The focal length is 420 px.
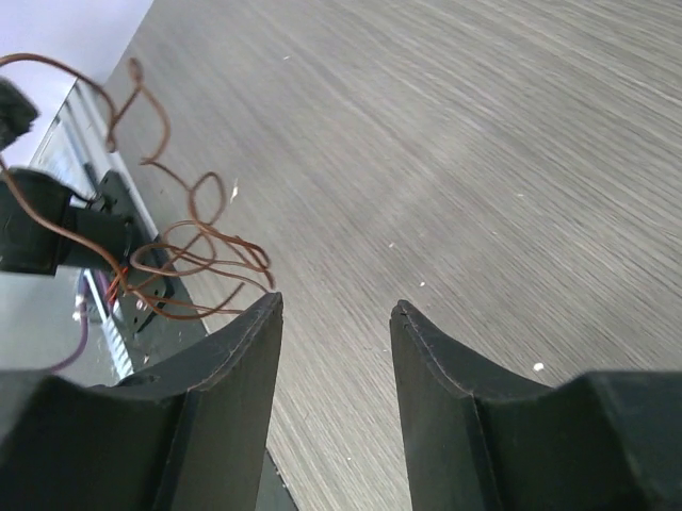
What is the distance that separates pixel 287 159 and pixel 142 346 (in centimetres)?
23.4

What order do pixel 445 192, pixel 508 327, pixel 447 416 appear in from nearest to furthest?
pixel 447 416, pixel 508 327, pixel 445 192

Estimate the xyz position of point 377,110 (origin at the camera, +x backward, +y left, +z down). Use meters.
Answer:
(-0.300, -0.025, -0.104)

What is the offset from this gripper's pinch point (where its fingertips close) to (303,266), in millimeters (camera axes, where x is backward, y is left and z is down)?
(-166, 27, -9)

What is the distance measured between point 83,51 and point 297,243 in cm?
48.3

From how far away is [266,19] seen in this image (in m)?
0.382

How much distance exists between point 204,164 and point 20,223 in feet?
0.510

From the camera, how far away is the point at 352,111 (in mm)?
313

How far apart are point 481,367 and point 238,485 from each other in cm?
5.8

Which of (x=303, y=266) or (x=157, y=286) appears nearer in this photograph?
(x=303, y=266)

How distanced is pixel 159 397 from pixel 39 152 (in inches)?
28.93

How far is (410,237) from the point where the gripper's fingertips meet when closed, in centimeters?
13.3

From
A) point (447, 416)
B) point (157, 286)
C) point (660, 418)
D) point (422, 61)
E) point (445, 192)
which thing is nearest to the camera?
point (660, 418)

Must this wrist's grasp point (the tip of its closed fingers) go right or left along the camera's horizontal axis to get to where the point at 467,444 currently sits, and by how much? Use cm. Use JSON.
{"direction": "right", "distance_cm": 2.1}

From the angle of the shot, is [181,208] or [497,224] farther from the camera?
[181,208]

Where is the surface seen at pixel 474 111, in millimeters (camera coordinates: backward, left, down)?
(-260, -83, -90)

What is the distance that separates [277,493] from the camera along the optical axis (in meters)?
0.296

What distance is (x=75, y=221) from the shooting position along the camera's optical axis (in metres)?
0.380

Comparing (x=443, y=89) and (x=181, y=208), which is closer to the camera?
(x=443, y=89)

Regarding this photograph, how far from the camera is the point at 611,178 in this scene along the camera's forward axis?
0.214 metres

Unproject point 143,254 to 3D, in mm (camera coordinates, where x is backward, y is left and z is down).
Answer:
(-421, 202, 0)

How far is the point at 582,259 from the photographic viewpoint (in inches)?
8.49

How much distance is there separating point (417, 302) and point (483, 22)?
185 millimetres

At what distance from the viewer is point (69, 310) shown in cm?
49.9

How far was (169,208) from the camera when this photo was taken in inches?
16.56

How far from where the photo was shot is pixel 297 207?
32.8cm

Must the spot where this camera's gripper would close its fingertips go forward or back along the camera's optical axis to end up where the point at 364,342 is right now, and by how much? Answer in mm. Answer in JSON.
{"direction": "forward", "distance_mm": 128}
